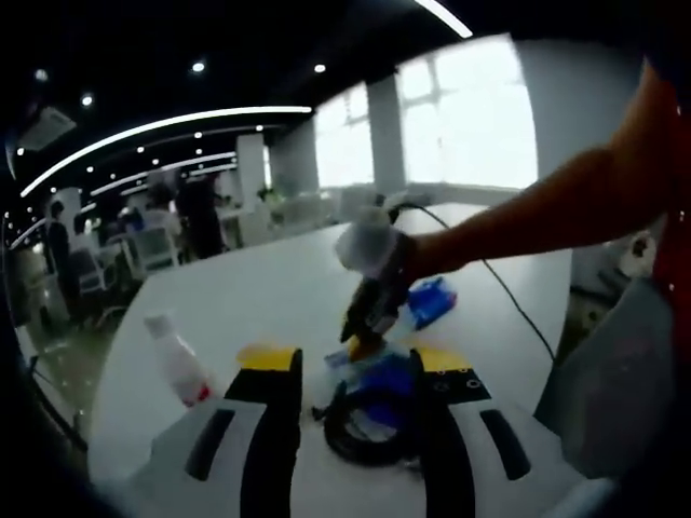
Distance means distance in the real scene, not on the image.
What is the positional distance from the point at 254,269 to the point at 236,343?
0.422 metres

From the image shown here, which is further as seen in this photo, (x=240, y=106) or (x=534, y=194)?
(x=240, y=106)

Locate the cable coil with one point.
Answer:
(362, 430)

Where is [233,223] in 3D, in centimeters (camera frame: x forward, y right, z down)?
(296.6, -174.9, -42.3)

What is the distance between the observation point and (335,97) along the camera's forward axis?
364.5 cm

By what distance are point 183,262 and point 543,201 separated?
9.477 ft

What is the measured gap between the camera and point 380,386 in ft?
0.848

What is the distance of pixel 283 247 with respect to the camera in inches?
38.77

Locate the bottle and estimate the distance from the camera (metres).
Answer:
(179,365), 0.156 metres

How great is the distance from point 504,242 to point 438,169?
106.03 inches

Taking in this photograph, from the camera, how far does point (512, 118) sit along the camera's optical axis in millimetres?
1606

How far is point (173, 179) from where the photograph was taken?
231.6cm

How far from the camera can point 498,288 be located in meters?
0.482

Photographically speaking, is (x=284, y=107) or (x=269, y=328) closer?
(x=269, y=328)

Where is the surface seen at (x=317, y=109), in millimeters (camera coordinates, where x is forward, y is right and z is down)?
(4140, -786, -3049)

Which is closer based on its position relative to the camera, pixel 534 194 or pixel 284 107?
pixel 534 194

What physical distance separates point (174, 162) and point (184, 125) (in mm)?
1421

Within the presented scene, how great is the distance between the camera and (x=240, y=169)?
16.224 ft

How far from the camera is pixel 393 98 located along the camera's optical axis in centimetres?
268.5
